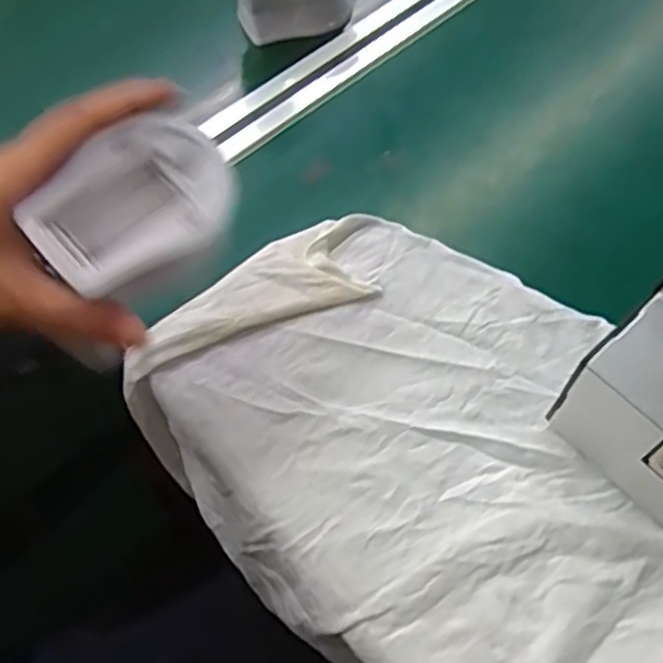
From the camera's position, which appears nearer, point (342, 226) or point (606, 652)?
point (606, 652)

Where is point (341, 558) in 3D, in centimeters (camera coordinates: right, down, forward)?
(0.5, 11.4, 36.9)

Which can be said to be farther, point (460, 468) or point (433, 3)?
point (433, 3)

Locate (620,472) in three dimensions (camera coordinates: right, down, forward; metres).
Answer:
(0.152, 0.074, 0.379)

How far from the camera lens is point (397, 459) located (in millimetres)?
392

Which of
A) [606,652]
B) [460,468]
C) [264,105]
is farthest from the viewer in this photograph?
[264,105]

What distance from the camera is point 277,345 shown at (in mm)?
425

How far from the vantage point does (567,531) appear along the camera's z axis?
0.37 meters

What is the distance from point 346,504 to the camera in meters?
0.38

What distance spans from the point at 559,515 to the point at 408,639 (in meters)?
0.10

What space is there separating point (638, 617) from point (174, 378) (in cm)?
27.1

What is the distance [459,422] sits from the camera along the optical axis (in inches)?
15.70

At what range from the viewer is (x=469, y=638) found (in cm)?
35.3

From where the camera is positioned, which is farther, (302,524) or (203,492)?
(203,492)

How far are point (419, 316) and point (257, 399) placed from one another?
0.355 ft

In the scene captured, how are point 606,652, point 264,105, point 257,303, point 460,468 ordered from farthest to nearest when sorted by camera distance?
1. point 264,105
2. point 257,303
3. point 460,468
4. point 606,652

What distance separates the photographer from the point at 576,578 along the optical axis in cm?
35.9

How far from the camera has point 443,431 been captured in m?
0.40

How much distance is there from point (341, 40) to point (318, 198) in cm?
15.1

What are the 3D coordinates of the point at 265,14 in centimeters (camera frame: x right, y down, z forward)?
(-4.9, -23.3, 52.4)

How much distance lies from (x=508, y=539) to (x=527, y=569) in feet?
0.06

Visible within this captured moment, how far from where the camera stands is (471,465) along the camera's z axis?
0.39 meters

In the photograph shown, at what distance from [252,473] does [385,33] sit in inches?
13.58
